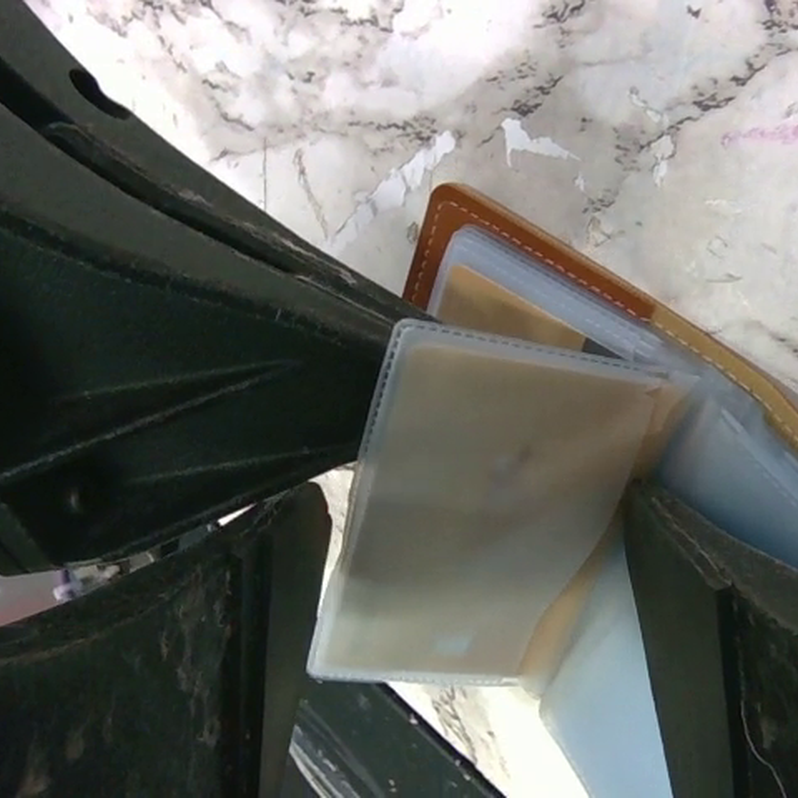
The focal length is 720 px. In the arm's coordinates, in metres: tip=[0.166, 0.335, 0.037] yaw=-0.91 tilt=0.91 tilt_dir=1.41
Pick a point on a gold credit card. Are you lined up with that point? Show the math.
Gold credit card: pixel (522, 433)
Going straight down, the gripper lands at: (474, 494)
Gap right in the image ≈ 0.020 m
Gap up in the image ≈ 0.019 m
Image right, in the arm's axes = (cos(yaw), sin(yaw)) = (cos(-0.91), sin(-0.91)) = (0.614, -0.790)
Image up, in the arm's axes = (-sin(yaw), cos(yaw)) = (0.790, 0.614)
Move = gap right × image right + gap up × image up = 0.020 × (0.614, -0.790) + 0.019 × (0.790, 0.614) = (0.027, -0.004) m
Goal = tip + move = (0.166, 0.335) + (0.027, -0.004) = (0.193, 0.331) m
Distance to move = √(0.027² + (-0.004)²) = 0.027 m
Lined up (within 0.02 m)? 0.027 ≥ 0.02, so no
